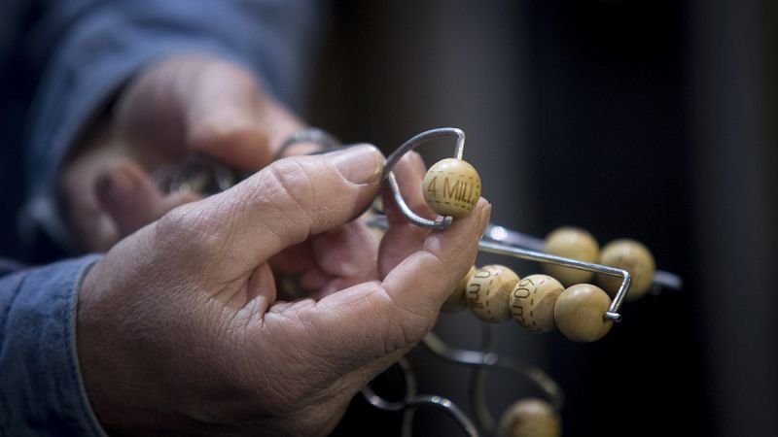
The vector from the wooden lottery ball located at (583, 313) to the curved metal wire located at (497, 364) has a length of 3.2 inches.
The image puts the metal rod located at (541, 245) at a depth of 17.4 inches.
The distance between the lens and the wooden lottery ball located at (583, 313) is 13.2 inches.
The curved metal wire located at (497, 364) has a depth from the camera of 16.1 inches.
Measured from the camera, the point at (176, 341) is 13.7 inches away.
